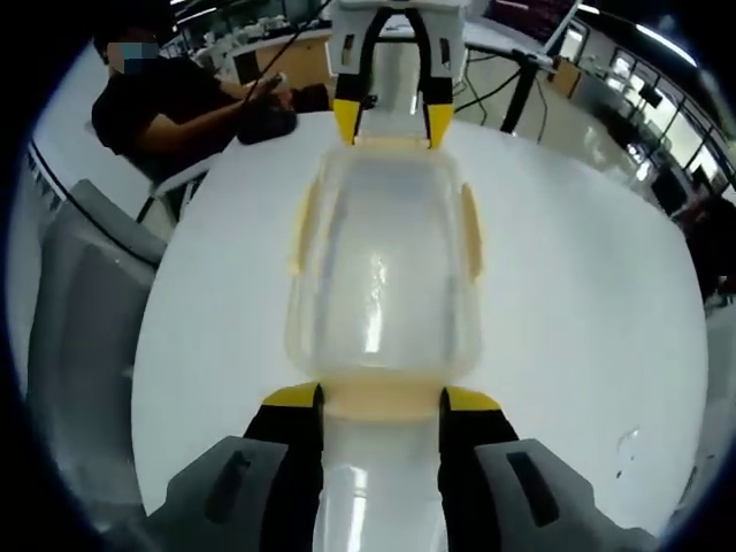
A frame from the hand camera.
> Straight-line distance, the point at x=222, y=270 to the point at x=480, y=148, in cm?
about 34.6 centimeters
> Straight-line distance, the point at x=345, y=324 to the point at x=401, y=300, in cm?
about 3.4 centimeters
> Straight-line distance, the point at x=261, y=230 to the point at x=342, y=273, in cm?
about 13.2 centimeters
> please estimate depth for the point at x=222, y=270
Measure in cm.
about 20.5 centimeters
